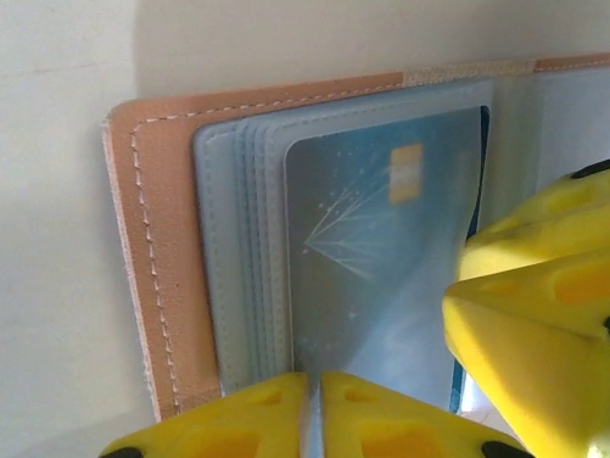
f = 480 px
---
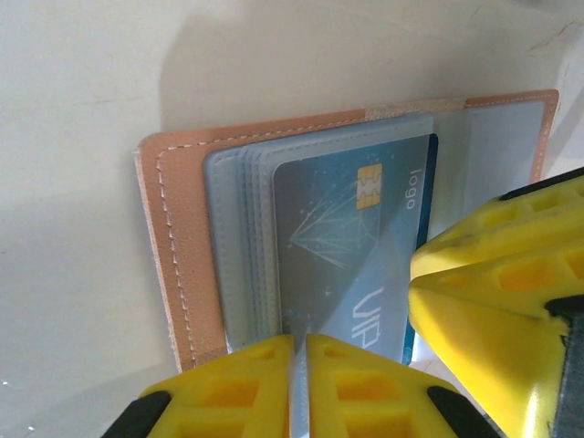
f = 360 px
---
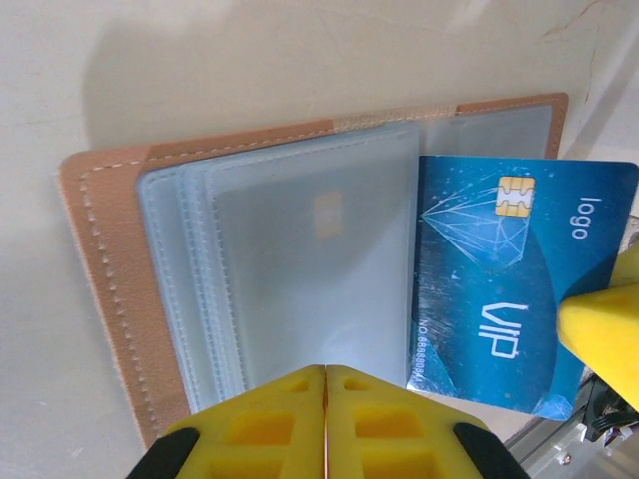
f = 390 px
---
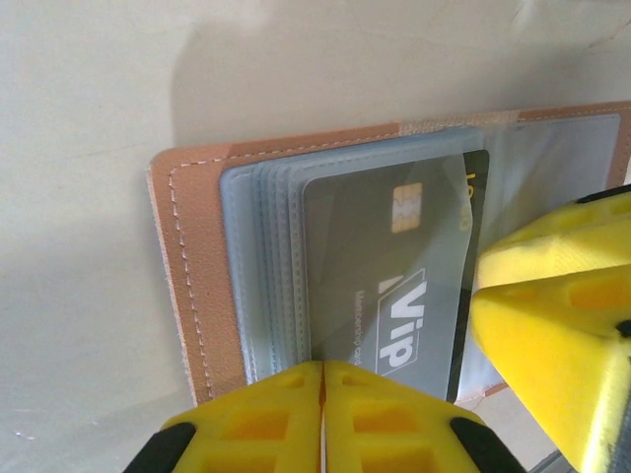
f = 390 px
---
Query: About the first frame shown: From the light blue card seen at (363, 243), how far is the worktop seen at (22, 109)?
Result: 5.9 centimeters.
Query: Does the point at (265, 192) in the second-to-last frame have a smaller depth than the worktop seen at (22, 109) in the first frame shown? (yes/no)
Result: No.
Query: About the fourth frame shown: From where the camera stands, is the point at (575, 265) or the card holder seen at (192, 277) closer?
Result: The card holder seen at (192, 277).
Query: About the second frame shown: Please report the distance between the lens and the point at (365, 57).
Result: 9.4 centimeters.
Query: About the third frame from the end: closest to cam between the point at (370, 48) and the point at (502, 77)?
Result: The point at (370, 48).
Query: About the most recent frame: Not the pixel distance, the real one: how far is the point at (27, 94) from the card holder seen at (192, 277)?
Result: 4.1 centimeters.
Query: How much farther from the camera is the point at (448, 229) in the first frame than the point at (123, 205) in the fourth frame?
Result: 3.1 centimeters.
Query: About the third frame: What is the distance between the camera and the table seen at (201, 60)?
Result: 7.7 centimeters.
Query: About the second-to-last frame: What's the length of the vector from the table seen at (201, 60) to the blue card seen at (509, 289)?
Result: 9.6 centimeters.
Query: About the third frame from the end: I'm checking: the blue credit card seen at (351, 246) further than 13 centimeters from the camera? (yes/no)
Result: No.
